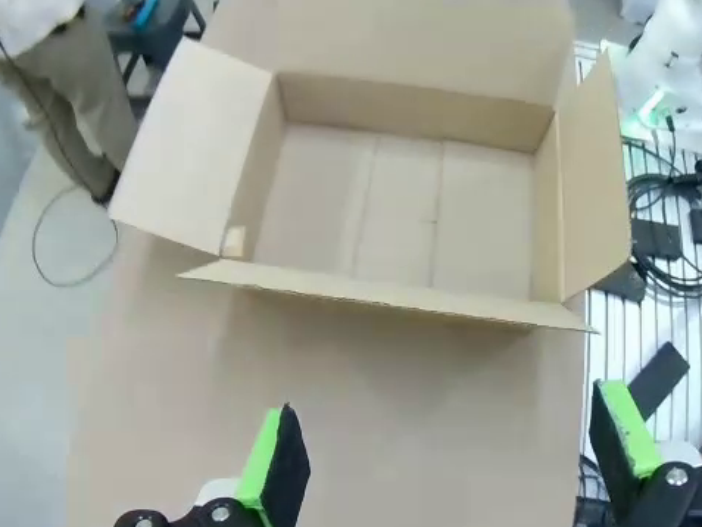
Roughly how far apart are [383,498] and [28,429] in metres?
1.40

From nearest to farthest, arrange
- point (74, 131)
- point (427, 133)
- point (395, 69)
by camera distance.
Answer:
point (395, 69)
point (427, 133)
point (74, 131)

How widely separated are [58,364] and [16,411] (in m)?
0.22

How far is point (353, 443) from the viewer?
568mm

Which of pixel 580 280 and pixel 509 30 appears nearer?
pixel 580 280

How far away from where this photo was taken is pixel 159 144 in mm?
536

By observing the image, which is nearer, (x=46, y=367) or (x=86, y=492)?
(x=86, y=492)

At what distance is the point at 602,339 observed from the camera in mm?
748

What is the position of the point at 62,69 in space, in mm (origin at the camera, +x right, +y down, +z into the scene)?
(-681, -442, 1067)

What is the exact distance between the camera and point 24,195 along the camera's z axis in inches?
68.23

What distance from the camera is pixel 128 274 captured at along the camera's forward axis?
2.118ft

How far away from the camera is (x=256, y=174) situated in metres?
0.63

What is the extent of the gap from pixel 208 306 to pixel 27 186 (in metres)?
1.57

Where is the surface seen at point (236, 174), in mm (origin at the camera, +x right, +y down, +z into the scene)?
(-126, -97, 572)

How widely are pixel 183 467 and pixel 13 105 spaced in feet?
6.70

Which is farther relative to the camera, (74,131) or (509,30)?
(74,131)

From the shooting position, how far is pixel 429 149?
0.70 m

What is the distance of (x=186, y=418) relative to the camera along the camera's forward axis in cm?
58.2

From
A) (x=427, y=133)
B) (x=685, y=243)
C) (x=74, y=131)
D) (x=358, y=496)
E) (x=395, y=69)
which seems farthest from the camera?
(x=74, y=131)

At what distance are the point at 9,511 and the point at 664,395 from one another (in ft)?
5.82

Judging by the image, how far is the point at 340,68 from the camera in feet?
2.01

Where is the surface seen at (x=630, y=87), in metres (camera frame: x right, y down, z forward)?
(0.508, -0.322, 0.847)

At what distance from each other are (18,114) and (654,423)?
2.36 meters
